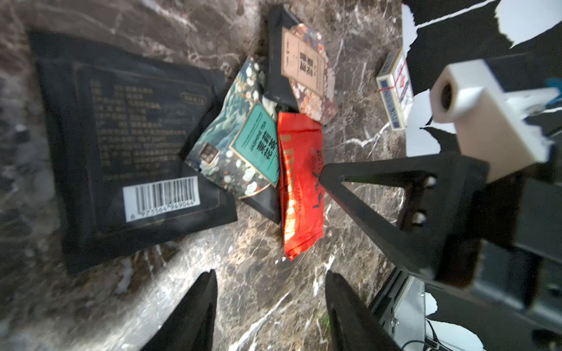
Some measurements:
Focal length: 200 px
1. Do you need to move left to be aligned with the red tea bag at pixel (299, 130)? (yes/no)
No.
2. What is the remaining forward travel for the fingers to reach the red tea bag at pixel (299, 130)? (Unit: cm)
8.8 cm.
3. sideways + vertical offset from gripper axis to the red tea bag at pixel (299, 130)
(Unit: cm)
Right: 1.8 cm, up: 4.4 cm.
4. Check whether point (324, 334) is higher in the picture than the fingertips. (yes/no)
No.
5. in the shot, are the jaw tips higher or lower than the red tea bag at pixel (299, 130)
Lower.
